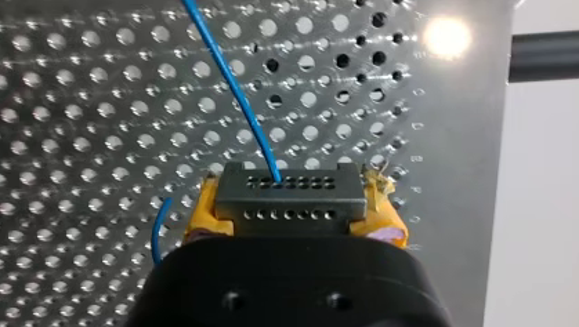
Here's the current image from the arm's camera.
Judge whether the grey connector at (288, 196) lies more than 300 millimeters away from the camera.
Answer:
nope
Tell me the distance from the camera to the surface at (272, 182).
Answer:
approximately 128 millimeters
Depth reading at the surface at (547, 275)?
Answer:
approximately 323 millimeters
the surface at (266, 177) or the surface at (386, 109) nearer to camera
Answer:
the surface at (266, 177)
